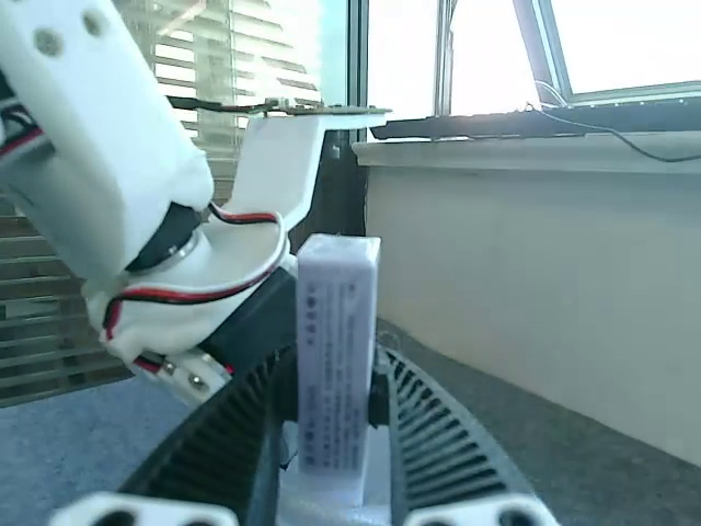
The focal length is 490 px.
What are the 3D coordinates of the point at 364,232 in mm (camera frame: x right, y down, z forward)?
(1, -46, 745)

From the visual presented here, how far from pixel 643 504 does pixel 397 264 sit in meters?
0.410

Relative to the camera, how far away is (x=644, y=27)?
75.4 cm

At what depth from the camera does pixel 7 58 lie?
92mm

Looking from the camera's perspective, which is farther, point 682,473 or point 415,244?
point 415,244

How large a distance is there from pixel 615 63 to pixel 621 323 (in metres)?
0.560

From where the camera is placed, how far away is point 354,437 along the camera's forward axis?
11.9 cm

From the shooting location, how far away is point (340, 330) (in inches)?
4.20

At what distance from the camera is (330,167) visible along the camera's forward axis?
0.717m

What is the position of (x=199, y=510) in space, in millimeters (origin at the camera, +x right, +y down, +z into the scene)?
(-24, 36, 72)

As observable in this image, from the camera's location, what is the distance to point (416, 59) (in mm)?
745

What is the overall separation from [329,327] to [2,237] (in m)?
0.627

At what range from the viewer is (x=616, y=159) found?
1.335 feet

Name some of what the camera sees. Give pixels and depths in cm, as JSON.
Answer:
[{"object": "eraser", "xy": [338, 307], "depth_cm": 10.4}]

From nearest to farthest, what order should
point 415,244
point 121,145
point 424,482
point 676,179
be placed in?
point 424,482 < point 121,145 < point 676,179 < point 415,244

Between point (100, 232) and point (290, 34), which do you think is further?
point (290, 34)

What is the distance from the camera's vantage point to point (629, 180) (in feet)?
1.389
